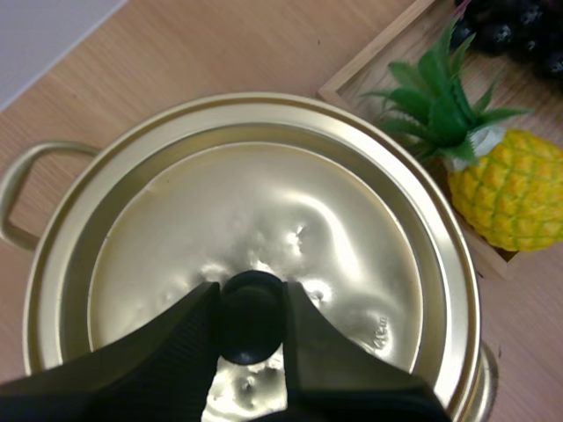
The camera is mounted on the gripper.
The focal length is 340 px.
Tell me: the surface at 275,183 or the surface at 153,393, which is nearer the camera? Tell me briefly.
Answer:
Looks like the surface at 153,393.
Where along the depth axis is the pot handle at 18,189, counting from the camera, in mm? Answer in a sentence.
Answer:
It's 141 mm away.
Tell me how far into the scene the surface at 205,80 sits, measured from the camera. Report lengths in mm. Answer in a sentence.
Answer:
It's about 233 mm away.
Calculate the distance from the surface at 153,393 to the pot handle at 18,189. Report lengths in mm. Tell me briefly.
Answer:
Looks like 120 mm.
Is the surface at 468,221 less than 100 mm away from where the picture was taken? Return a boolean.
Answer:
false
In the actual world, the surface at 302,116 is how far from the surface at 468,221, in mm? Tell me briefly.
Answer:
roughly 119 mm
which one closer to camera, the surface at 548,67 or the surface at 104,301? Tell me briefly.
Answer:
Closer: the surface at 104,301
